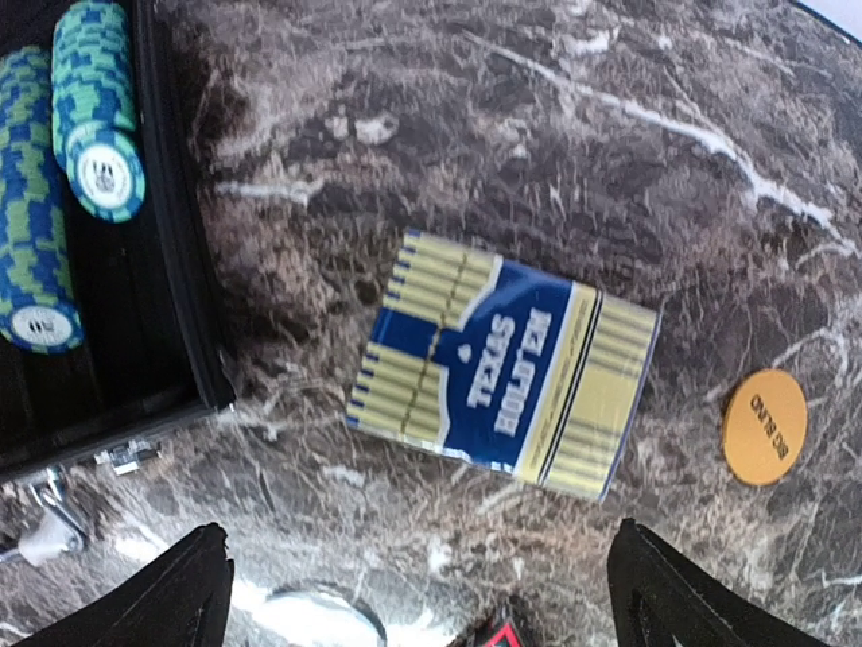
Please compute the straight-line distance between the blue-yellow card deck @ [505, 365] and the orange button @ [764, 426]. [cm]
My estimate is 12.2cm.

